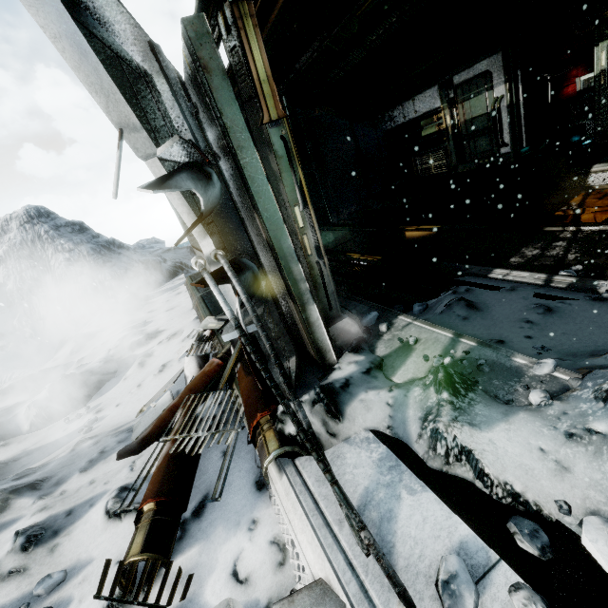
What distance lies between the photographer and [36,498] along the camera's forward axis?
272 centimetres

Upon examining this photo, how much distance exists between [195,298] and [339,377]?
5.87 m

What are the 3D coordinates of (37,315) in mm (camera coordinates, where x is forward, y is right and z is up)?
(11211, -9827, -438)

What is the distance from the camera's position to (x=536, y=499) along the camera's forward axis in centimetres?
134

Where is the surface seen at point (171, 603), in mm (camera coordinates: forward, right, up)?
(1780, -776, -1755)

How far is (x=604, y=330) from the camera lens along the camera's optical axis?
8.55 feet

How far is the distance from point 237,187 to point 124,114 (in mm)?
1058

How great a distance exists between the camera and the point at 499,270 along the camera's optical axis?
4.16m

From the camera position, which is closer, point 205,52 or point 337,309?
point 205,52

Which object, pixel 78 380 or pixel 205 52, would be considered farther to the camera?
pixel 78 380

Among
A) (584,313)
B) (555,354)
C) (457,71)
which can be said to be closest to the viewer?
(555,354)

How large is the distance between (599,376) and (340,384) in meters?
1.54

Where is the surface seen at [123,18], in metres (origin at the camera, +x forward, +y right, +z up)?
(1.61, -0.96, 1.52)

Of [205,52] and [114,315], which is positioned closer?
[205,52]

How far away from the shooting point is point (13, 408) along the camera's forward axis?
528cm

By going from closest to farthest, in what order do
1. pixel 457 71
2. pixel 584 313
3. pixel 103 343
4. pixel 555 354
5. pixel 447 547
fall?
pixel 447 547 < pixel 555 354 < pixel 584 313 < pixel 103 343 < pixel 457 71

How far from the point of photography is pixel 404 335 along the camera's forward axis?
2873 mm

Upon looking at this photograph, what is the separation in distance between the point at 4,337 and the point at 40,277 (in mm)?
2531

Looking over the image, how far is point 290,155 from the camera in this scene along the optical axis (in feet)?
6.85

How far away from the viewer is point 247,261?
2510mm

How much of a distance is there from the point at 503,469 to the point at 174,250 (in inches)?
688

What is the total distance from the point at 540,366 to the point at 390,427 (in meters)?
1.05

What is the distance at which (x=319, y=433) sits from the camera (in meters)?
2.07
